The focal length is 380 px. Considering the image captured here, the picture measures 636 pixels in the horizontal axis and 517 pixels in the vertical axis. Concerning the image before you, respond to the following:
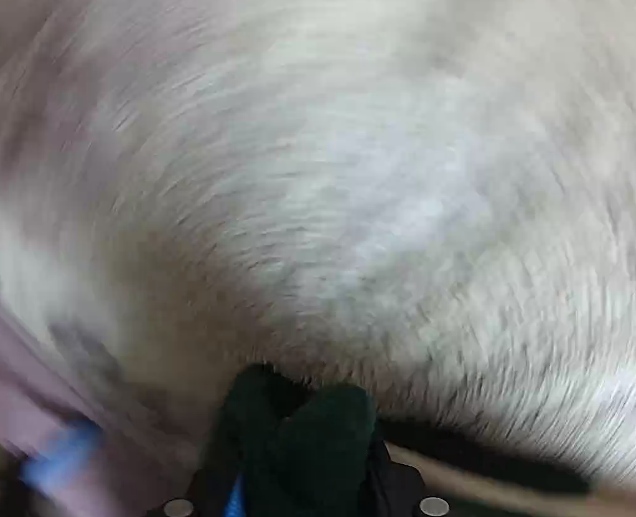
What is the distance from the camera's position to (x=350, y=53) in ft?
0.290

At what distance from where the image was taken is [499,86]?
80mm

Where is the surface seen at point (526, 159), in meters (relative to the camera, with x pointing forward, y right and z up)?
(0.084, 0.052, 0.027)

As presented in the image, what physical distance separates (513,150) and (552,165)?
0.011 meters

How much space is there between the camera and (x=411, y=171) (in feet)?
0.307

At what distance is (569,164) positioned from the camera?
0.080 meters

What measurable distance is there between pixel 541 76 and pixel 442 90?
2.6cm

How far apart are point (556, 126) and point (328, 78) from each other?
0.058m

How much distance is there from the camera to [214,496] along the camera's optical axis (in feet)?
0.223

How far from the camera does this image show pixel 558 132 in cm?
7.9

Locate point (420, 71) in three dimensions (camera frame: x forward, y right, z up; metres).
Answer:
(0.085, 0.025, 0.047)

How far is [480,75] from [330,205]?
2.07 inches

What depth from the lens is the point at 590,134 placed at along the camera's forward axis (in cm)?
7.6

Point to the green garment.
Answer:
[324,429]

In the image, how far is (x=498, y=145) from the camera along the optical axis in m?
0.085
